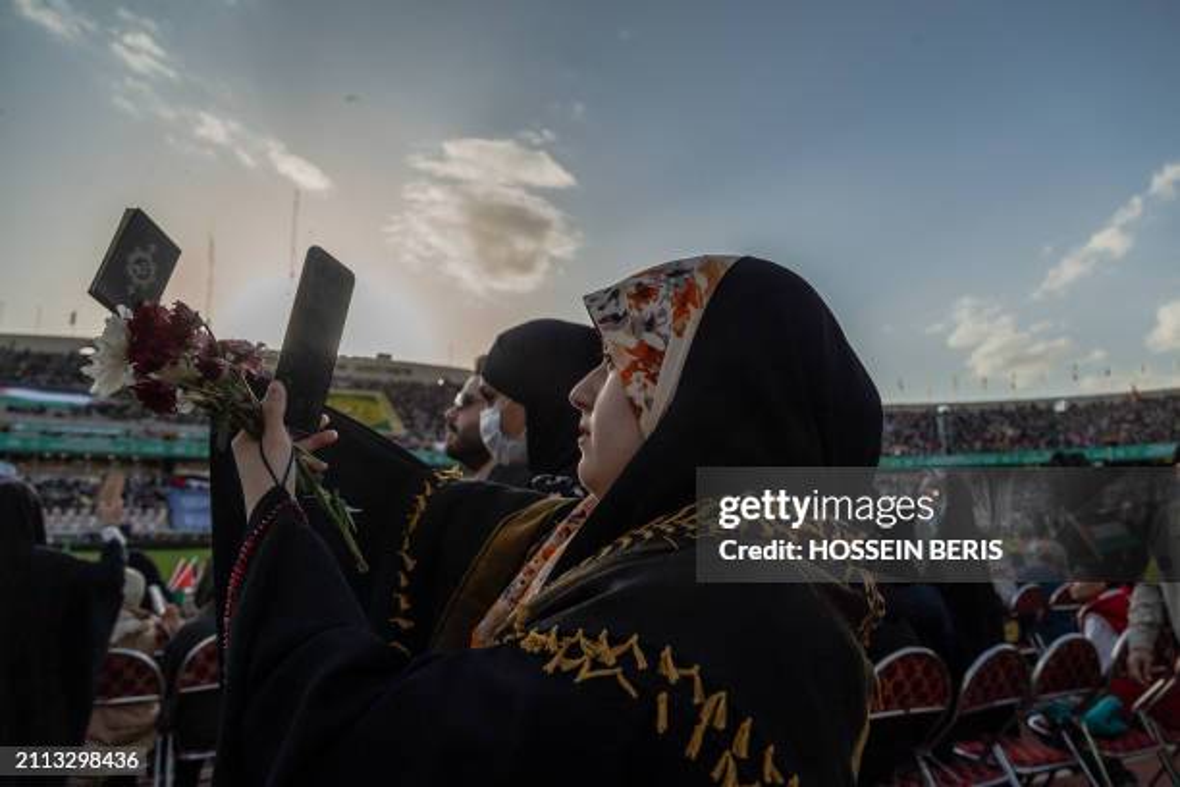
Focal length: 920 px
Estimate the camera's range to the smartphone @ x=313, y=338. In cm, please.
80.5 centimetres
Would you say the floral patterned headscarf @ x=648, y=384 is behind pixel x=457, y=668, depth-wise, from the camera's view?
yes
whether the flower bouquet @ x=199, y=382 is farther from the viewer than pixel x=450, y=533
no
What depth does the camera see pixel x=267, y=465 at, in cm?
74.0 centimetres
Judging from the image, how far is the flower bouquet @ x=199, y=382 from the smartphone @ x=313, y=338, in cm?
9.9 centimetres
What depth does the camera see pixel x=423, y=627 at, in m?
0.869 metres
